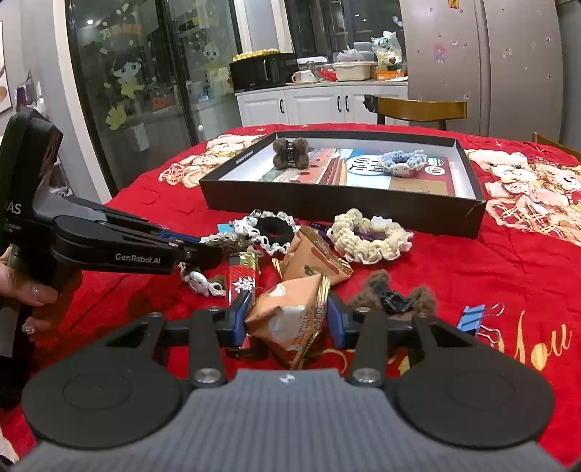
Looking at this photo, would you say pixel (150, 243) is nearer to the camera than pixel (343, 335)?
No
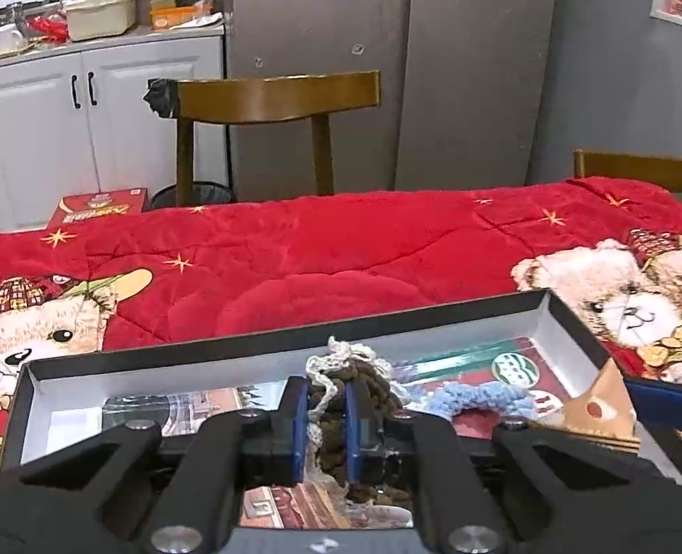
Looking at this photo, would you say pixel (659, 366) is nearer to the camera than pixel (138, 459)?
No
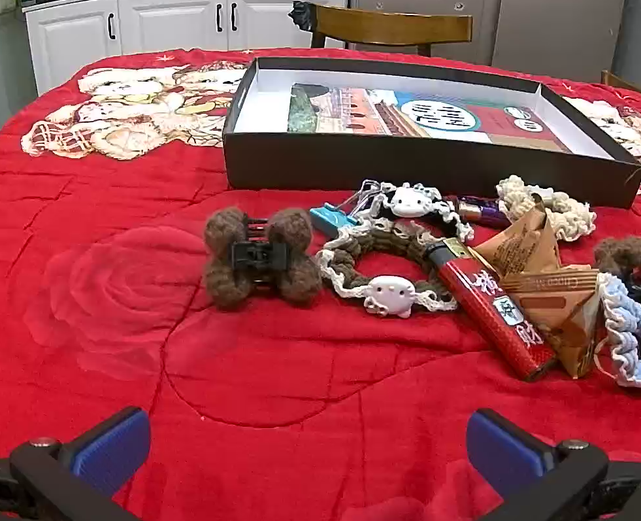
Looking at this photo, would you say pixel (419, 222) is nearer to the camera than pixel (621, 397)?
No
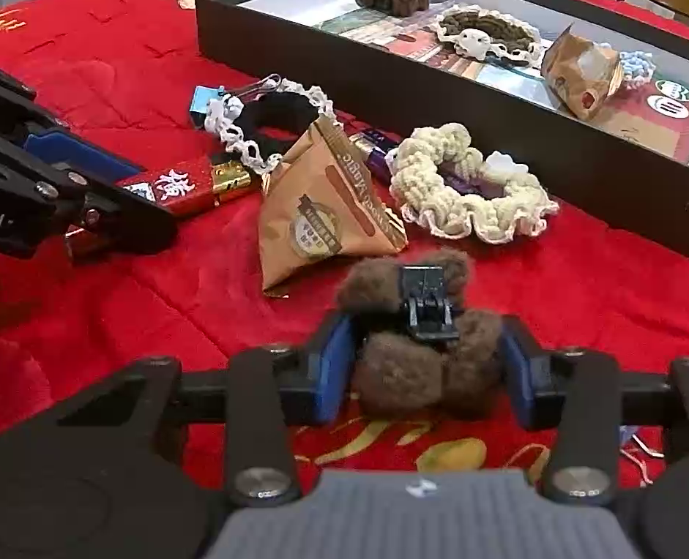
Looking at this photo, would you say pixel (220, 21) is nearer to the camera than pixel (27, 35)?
Yes
